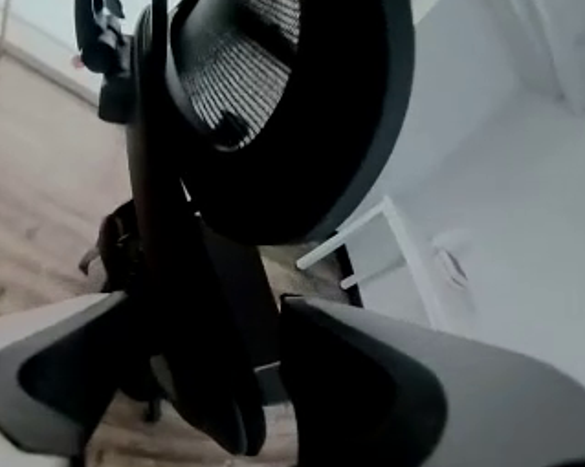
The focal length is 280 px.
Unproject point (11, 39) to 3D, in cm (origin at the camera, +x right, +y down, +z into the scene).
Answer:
(-164.6, -109.1, 80.5)

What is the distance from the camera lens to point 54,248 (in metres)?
0.801

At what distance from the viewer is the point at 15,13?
82.5 cm

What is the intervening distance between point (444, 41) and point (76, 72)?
2400mm

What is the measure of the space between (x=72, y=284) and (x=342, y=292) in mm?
1969

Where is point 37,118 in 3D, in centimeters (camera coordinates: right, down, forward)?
(-124.7, -51.0, 90.2)

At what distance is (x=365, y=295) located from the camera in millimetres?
2384

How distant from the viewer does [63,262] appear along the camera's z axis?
812 mm

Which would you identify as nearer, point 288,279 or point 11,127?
point 11,127

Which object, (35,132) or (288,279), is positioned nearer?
(35,132)

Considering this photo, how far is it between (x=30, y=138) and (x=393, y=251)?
2527 mm

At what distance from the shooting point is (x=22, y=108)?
841 mm

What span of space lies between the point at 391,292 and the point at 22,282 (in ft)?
7.444

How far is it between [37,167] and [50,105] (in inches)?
18.91

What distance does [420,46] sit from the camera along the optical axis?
151.2cm

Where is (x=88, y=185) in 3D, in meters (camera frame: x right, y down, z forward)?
(-0.915, -0.173, 1.028)

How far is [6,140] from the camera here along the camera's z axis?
0.736 metres

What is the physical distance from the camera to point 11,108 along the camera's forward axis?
789 mm

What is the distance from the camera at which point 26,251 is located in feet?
2.320

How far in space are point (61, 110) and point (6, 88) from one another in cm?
33.9
